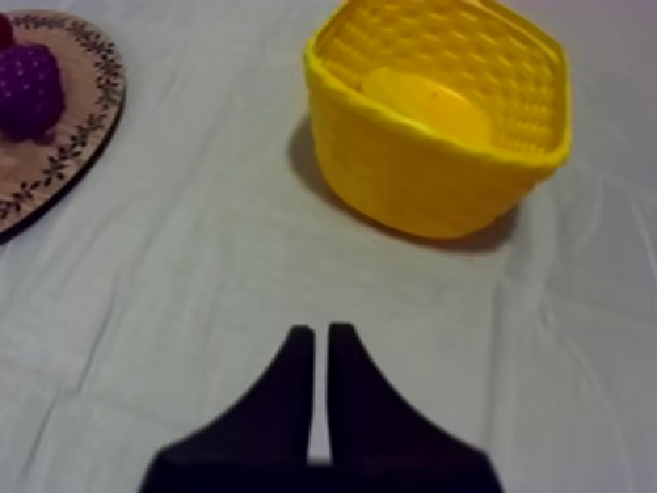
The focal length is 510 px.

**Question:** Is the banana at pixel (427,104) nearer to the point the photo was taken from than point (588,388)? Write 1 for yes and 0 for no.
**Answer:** 0

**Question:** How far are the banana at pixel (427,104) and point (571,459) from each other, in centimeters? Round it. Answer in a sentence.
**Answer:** As the crow flies, the banana at pixel (427,104) to point (571,459) is 32 centimeters.

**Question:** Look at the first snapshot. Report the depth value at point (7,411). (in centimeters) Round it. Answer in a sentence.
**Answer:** Measured from the camera, point (7,411) is 23 centimeters away.

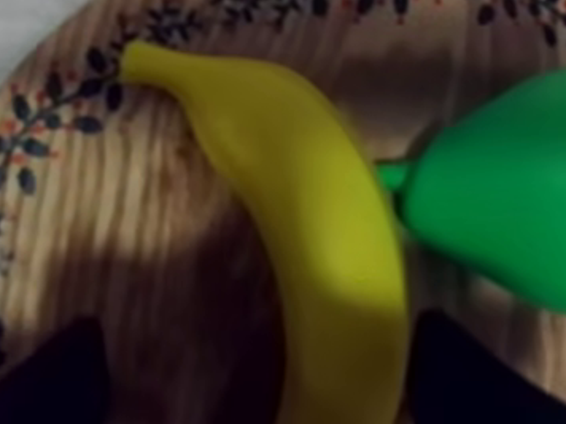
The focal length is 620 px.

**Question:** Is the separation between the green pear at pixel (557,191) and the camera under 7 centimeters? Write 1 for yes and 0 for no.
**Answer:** 0

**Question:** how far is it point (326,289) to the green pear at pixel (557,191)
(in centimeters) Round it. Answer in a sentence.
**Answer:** The distance from point (326,289) to the green pear at pixel (557,191) is 6 centimeters.

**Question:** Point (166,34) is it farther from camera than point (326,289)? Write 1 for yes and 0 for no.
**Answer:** 1

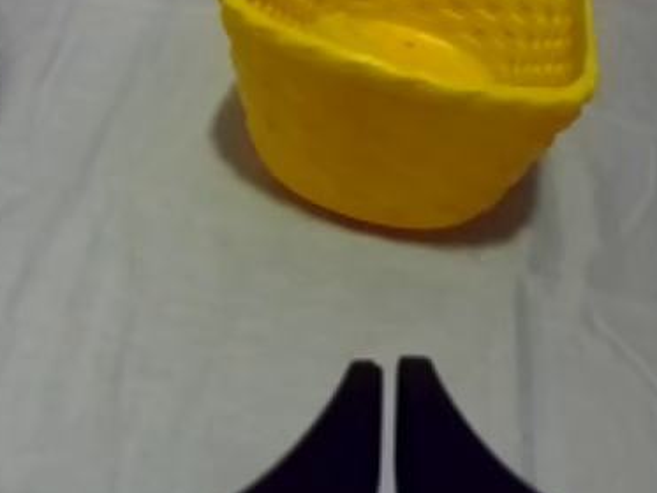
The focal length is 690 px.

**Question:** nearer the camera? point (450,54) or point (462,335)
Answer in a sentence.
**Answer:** In the comparison between point (450,54) and point (462,335), the closer to the camera is point (462,335).

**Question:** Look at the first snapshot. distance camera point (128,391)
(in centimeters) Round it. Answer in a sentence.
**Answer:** Point (128,391) has a depth from the camera of 26 centimeters.

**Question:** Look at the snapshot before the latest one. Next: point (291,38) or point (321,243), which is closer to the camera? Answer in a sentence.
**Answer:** Of point (291,38) and point (321,243), the one in front from the camera's view is point (321,243).

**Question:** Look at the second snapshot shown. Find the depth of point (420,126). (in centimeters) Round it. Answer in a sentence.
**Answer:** Seen from the camera, point (420,126) lies at a depth of 17 centimeters.

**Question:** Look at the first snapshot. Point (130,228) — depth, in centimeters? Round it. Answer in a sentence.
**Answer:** Measured from the camera, point (130,228) is 32 centimeters away.

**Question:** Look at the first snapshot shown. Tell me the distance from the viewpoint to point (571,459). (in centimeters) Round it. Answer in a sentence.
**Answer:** The depth of point (571,459) is 28 centimeters.

